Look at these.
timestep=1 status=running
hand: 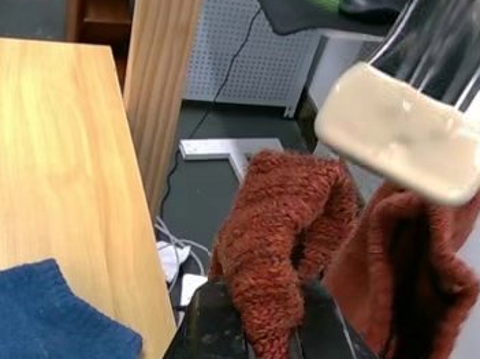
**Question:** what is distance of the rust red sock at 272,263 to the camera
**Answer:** About 7.5 cm from the camera.

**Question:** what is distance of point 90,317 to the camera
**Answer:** Close to 28.7 cm.

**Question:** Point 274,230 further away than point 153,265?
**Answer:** no

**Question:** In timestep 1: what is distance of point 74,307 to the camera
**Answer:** Depth: 29.1 cm.

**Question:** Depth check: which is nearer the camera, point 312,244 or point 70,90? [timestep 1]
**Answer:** Point 312,244 sits closer.

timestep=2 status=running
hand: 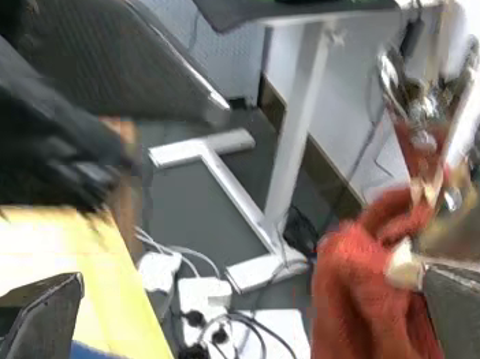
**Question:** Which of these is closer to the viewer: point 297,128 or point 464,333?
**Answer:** It's point 464,333.

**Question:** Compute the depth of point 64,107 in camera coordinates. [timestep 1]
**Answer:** 45.6 cm or so.

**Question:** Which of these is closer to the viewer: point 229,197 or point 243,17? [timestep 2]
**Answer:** That's point 243,17.

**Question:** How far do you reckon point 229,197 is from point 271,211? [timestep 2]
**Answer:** Somewhere around 16.6 cm.

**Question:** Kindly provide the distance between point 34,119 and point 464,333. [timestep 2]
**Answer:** Close to 7.6 cm.

